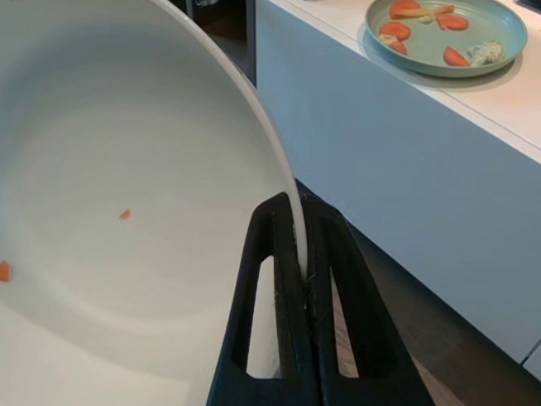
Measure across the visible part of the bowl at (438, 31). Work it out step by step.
True span ≈ 18.8 cm
Edges: (370, 31), (526, 31)
Span in the image = 526 - 370 = 156 px
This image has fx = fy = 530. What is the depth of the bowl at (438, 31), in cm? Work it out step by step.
Distance = focal length · true span / span in the image = 530 · 18.8 / 156 = 63.9 cm
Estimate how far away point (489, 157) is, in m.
0.588
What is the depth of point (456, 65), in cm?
63.3
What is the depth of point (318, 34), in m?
0.714
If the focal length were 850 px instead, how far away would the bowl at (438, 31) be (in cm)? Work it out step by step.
Distance = focal length · true span / span in the image = 850 · 18.8 / 156 = 102.4 cm
